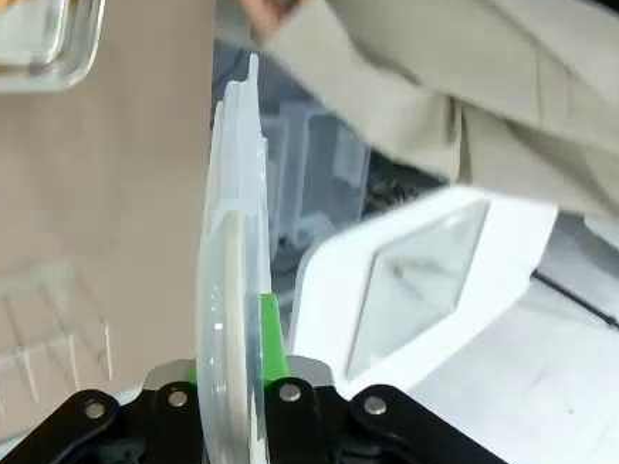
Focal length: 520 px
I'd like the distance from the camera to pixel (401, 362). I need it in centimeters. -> 112.8 centimeters
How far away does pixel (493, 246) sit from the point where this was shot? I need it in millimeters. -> 1198 millimeters
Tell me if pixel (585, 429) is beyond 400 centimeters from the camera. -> No
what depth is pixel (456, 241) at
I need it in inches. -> 41.2 inches
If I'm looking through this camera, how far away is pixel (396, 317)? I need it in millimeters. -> 1013 millimeters
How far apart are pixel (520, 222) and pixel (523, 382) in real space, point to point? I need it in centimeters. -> 94.5 centimeters
